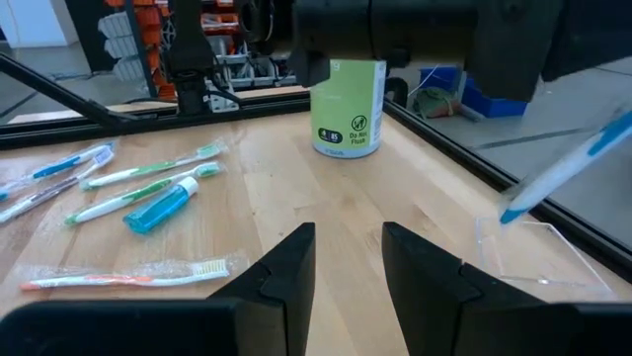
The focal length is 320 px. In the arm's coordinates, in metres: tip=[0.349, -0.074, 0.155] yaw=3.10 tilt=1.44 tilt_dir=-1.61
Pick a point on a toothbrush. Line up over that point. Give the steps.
Toothbrush: pixel (207, 169)
Spot straight below the gripper: below the image
Offset right in the image ≈ -0.168 m
Offset up in the image ≈ 0.306 m
Image right, in the arm's axes = (cos(yaw), sin(yaw)) = (cos(3.10), sin(3.10)) = (-0.999, 0.042)
Image up, in the arm's axes = (-sin(yaw), cos(yaw)) = (-0.042, -0.999)
Move = offset right × image right + offset up × image up = -0.168 × (-0.999, 0.042) + 0.306 × (-0.042, -0.999) = (0.155, -0.313) m
Target = tip + move = (0.349, -0.074) + (0.155, -0.313) = (0.504, -0.387) m
Distance to move = √(0.155² + (-0.313)²) = 0.349 m
Lined up before moving (within 0.02 m)? 0.349 ≥ 0.02, so no
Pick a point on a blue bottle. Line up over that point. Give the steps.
Blue bottle: pixel (154, 212)
Spot straight below the gripper: below the image
Offset right in the image ≈ -0.197 m
Offset up in the image ≈ 0.205 m
Image right, in the arm's axes = (cos(yaw), sin(yaw)) = (cos(3.10), sin(3.10)) = (-0.999, 0.042)
Image up, in the arm's axes = (-sin(yaw), cos(yaw)) = (-0.042, -0.999)
Move = offset right × image right + offset up × image up = -0.197 × (-0.999, 0.042) + 0.205 × (-0.042, -0.999) = (0.188, -0.213) m
Target = tip + move = (0.349, -0.074) + (0.188, -0.213) = (0.537, -0.287) m
Distance to move = √(0.188² + (-0.213)²) = 0.284 m
Lined up before moving (within 0.02 m)? 0.284 ≥ 0.02, so no
